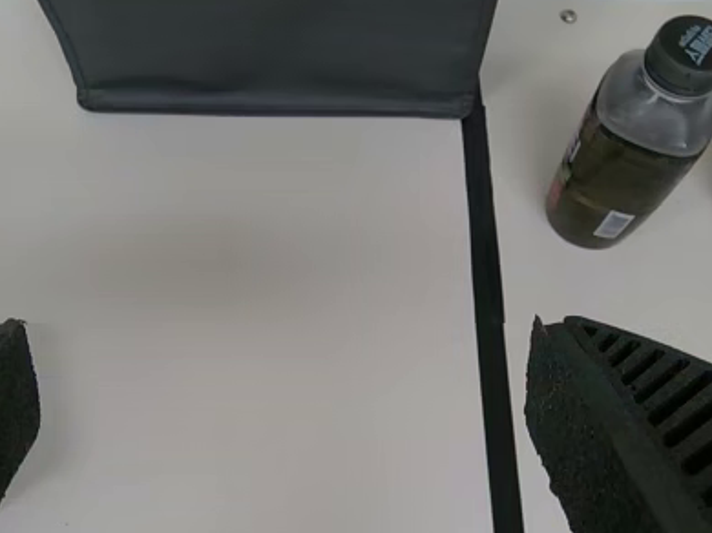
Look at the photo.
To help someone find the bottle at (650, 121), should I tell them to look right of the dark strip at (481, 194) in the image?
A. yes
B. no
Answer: A
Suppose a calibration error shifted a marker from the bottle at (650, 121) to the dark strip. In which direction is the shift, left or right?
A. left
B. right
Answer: A
